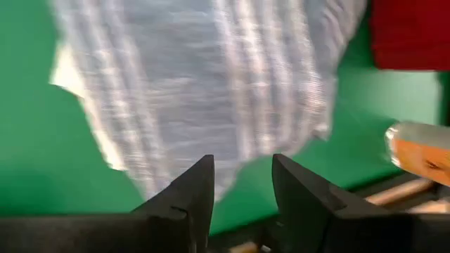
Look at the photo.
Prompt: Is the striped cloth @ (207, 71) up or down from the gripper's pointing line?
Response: Up.

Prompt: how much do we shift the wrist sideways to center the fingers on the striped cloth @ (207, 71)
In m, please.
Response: Left: 0.022 meters.

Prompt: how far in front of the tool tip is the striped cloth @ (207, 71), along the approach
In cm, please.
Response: Approx. 6.5 centimeters.

